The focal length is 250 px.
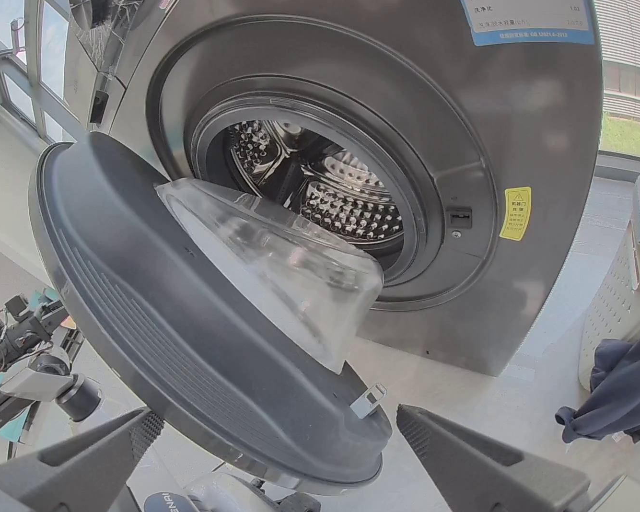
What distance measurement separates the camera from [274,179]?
1.967 feet

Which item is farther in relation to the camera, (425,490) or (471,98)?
(425,490)

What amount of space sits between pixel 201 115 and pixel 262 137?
389 mm

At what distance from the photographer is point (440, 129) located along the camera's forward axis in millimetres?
151

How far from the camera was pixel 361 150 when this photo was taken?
19.7 cm

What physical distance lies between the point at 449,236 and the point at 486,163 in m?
0.089

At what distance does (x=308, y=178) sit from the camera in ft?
2.156

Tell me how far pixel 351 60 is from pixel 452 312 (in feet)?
1.044

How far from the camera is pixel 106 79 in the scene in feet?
0.617

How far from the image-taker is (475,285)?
0.853 ft

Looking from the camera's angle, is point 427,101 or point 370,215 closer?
point 427,101

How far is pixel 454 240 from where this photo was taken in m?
0.231

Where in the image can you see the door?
(197, 366)

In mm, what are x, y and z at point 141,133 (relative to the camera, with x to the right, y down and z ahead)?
(-236, -178, 272)

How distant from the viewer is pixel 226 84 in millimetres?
182

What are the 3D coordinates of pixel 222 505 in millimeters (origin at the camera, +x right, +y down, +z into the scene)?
(-154, 441, 288)

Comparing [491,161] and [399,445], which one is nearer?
[491,161]

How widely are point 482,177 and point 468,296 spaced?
0.169 metres
